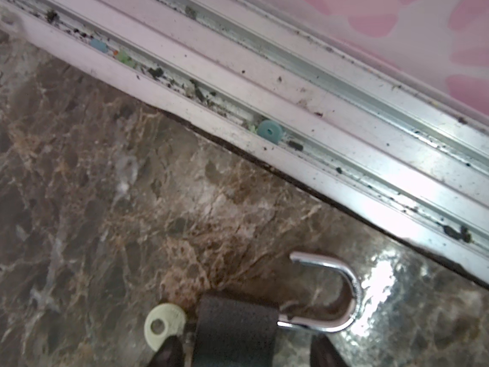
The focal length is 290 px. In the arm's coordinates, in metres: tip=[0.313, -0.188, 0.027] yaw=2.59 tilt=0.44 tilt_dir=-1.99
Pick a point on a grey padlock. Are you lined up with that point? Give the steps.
Grey padlock: at (231, 356)
Going straight down, the gripper lands at: (243, 339)
Gap right in the image ~ -0.004 m
Gap up in the image ~ -0.006 m
Image right, in the arm's axes = (cos(yaw), sin(yaw)) = (cos(2.59), sin(2.59)) = (-0.852, 0.524)
Image up, in the arm's axes = (-sin(yaw), cos(yaw)) = (-0.524, -0.852)
Move = gap right * image right + gap up * image up = -0.004 * (-0.852, 0.524) + (-0.006) * (-0.524, -0.852) = (0.007, 0.003) m
Goal = tip + move = (0.313, -0.188) + (0.007, 0.003) = (0.320, -0.185) m
Distance to move = sqrt(0.007**2 + 0.003**2) = 0.008 m
Lined up (within 0.02 m)? 0.008 < 0.02, so yes
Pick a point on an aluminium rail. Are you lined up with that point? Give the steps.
Aluminium rail: at (325, 139)
Going straight down, the gripper lands at: (243, 339)
Gap right in the image ~ 0.035 m
Gap up in the image ~ 0.069 m
Image right, in the arm's axes = (cos(yaw), sin(yaw)) = (cos(2.59), sin(2.59)) = (-0.852, 0.524)
Image up, in the arm's axes = (-sin(yaw), cos(yaw)) = (-0.524, -0.852)
Move = gap right * image right + gap up * image up = 0.035 * (-0.852, 0.524) + 0.069 * (-0.524, -0.852) = (-0.066, -0.040) m
Goal = tip + move = (0.313, -0.188) + (-0.066, -0.040) = (0.247, -0.228) m
Distance to move = sqrt((-0.066)**2 + (-0.040)**2) = 0.077 m
Lined up (within 0.02 m)? 0.077 >= 0.02, so no
